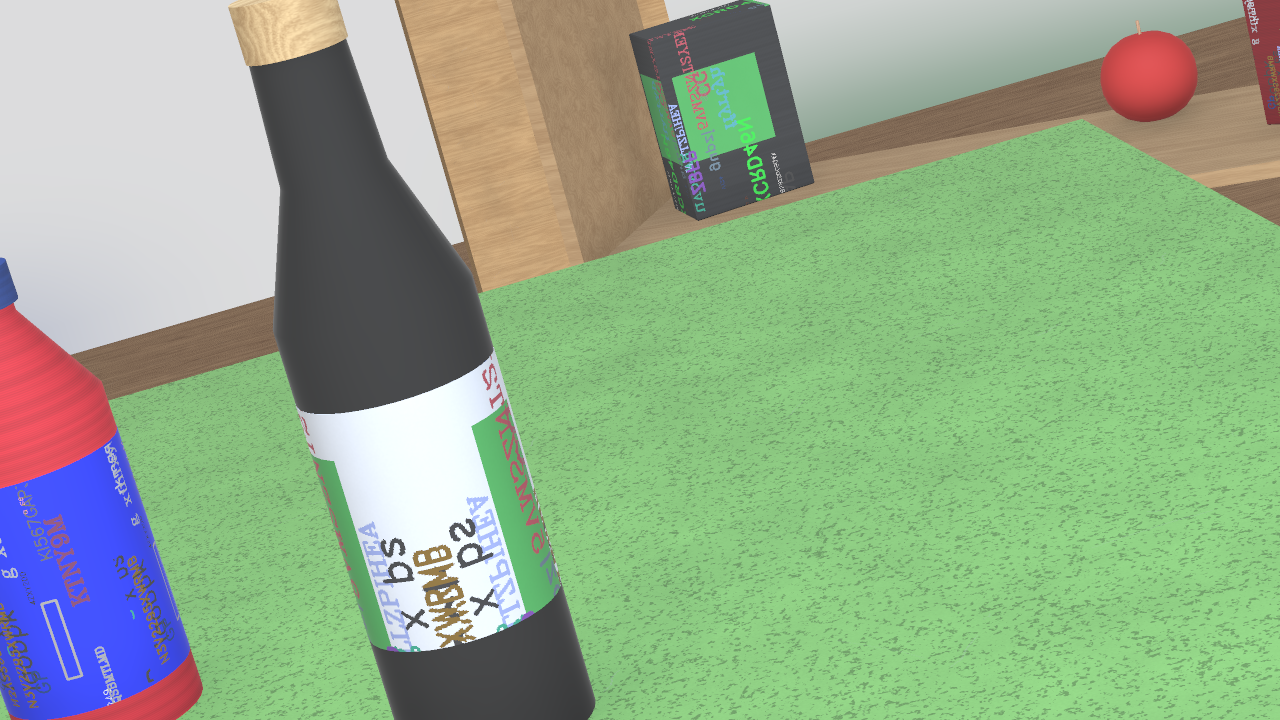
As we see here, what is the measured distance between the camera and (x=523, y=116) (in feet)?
11.873

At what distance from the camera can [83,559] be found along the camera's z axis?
87.4 cm

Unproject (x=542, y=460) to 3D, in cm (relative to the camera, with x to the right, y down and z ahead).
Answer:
(-3.8, 4.0, 106.7)

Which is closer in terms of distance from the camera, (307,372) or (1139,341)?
(307,372)

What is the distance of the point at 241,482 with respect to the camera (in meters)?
1.148

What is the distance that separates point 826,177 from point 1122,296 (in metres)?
1.039

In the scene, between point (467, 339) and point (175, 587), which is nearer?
point (467, 339)

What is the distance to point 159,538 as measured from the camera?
1102 millimetres

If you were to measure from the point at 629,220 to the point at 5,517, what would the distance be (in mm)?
1255

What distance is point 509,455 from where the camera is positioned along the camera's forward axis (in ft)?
2.577

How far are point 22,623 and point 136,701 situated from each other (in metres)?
0.045

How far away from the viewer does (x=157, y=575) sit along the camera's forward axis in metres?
0.900

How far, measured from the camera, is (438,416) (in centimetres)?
76.7

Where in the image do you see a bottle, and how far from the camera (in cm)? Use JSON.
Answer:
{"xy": [403, 402], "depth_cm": 76.3}

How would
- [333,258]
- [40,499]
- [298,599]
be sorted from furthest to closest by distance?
[298,599] > [40,499] > [333,258]

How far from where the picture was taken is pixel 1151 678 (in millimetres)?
736

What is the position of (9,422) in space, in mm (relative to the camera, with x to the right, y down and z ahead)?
(-200, 20, 860)

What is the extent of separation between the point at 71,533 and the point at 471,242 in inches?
109.78
